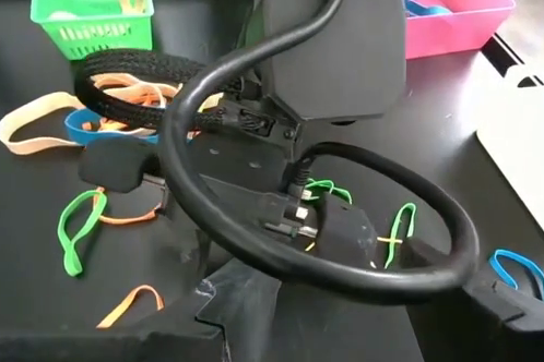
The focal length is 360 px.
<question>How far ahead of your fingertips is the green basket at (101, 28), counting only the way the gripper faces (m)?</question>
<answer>0.311m</answer>
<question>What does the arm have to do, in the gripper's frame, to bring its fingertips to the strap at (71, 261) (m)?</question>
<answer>0.190m left, 0.085m down and 0.133m forward</answer>
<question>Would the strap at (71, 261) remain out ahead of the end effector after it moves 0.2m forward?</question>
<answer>No</answer>
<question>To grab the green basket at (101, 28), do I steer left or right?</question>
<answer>Left</answer>
